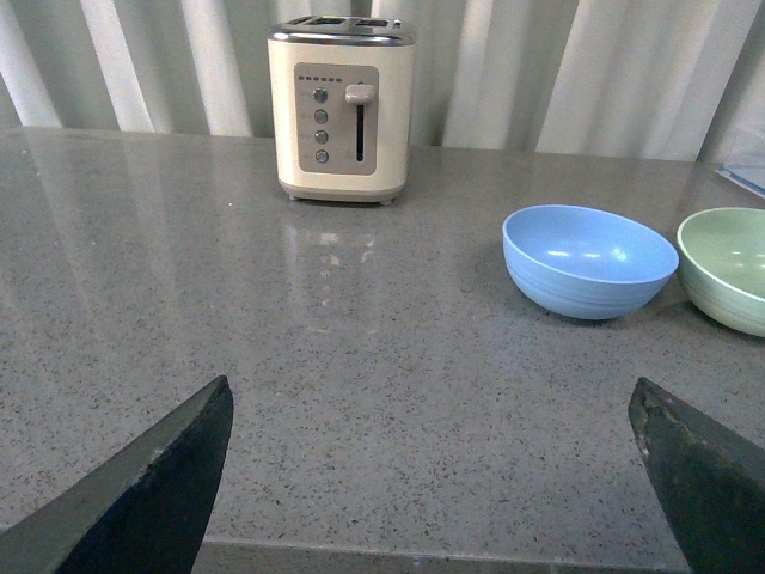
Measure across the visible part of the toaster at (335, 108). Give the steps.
True size ≈ 14.3 cm
Edges: (273, 106), (409, 112)
Apparent size = √((409 − 273)² + (112 − 106)²) = 136 px
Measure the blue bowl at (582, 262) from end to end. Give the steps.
True size ≈ 11.7 cm
Edges: (503, 244), (665, 282)
Apparent size = √((665 − 503)² + (282 − 244)²) = 166 px
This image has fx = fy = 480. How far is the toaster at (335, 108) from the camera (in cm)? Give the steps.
Distance from the camera = focal length × true size / apparent size = 480 × 14.3 / 136 = 50.5 cm
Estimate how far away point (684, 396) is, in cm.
31.6
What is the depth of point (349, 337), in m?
0.355
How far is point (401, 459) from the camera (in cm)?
26.5
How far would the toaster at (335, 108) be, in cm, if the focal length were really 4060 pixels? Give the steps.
Distance from the camera = focal length × true size / apparent size = 4060 × 14.3 / 136 = 426.9 cm
